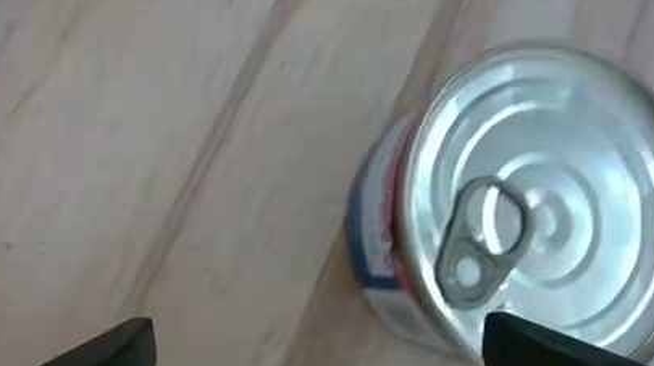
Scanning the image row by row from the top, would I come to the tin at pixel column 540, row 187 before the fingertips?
Yes.

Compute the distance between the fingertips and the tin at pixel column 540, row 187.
~2.6 inches.

